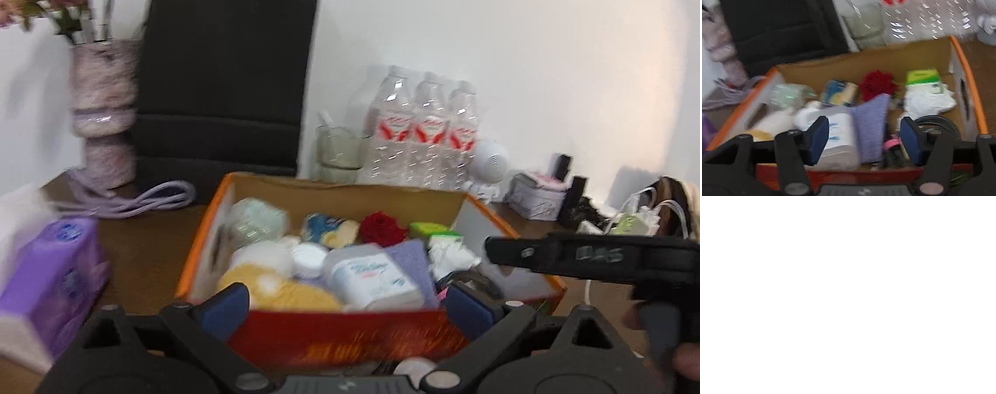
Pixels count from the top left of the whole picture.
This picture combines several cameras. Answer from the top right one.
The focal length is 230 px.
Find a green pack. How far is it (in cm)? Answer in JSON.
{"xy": [921, 76], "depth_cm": 33.7}
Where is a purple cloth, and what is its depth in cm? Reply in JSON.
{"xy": [872, 123], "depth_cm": 28.4}
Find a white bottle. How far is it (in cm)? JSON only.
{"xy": [840, 141], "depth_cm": 24.8}
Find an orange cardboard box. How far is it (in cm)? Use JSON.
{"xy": [966, 79], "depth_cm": 24.6}
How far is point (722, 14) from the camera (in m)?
0.47
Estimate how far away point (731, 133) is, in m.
0.29
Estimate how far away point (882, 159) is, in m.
0.24
